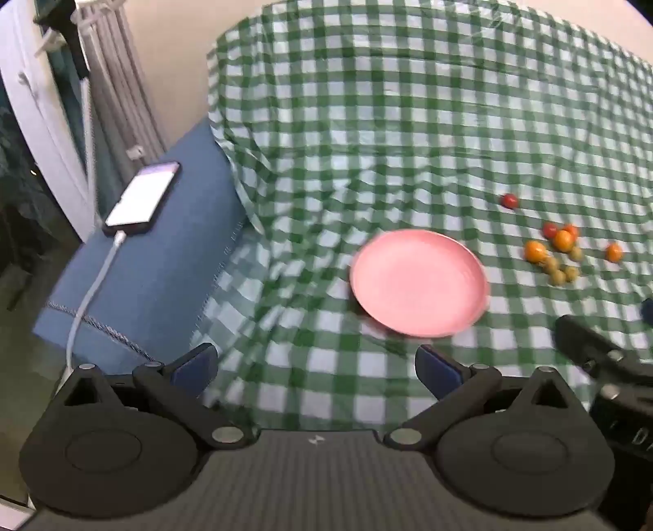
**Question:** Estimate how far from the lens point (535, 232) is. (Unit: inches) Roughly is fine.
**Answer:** 18in.

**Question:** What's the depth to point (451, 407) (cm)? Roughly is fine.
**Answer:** 7cm, roughly.

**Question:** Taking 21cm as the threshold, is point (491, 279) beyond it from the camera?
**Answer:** yes

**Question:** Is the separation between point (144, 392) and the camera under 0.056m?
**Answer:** no

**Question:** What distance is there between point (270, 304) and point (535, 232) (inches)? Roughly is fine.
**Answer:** Around 20in, point to point.

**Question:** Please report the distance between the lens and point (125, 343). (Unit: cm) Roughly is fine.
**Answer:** Roughly 25cm.

